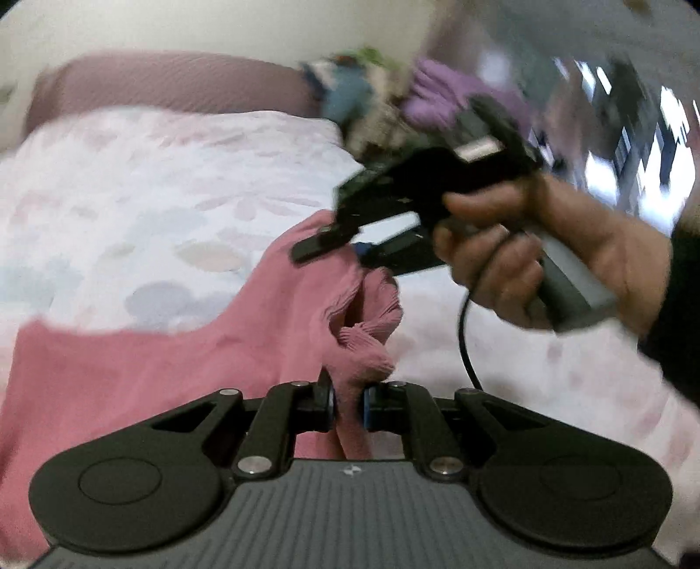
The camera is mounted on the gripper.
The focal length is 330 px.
(1) i need the depth for point (x=299, y=169)
Round it. Answer in a sentence.
Solution: It's about 1.1 meters away.
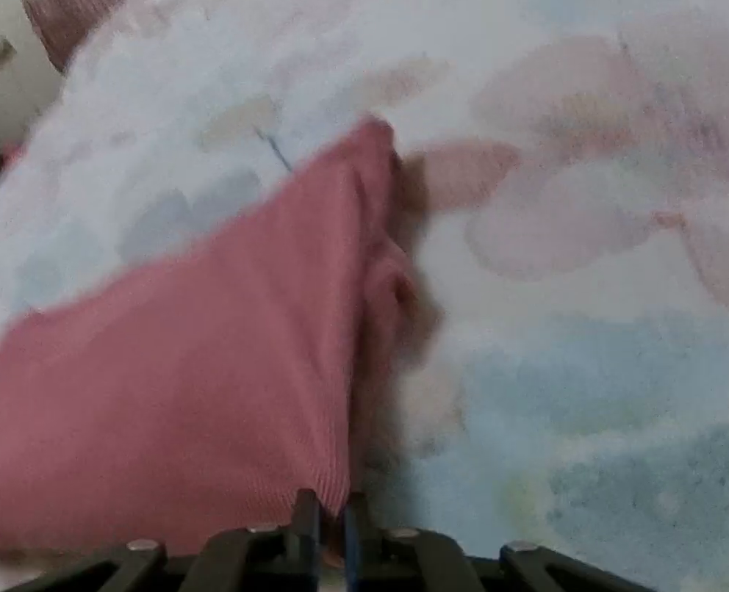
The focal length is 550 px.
(2) i need the depth for point (x=443, y=387)
Round it. Answer in a sentence.
Solution: It's about 0.2 meters away.
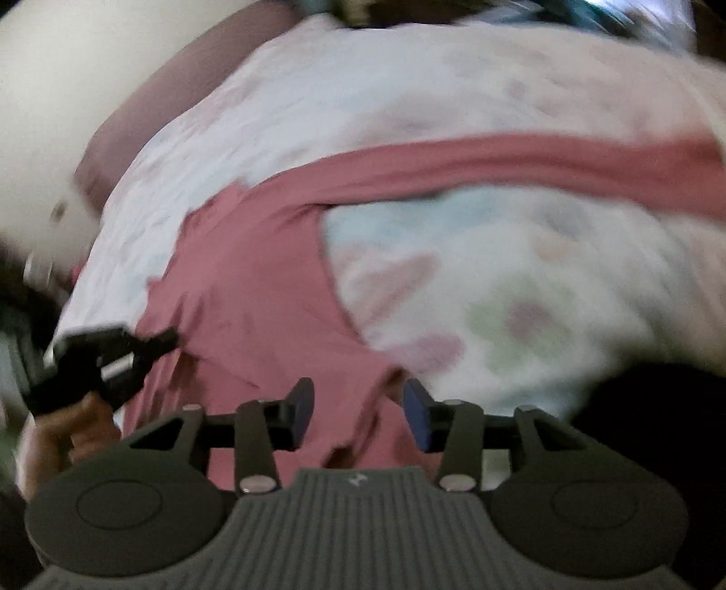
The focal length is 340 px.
(3) i need the depth for point (x=185, y=317)
Round it. Answer in a sentence.
Solution: It's about 0.4 meters away.
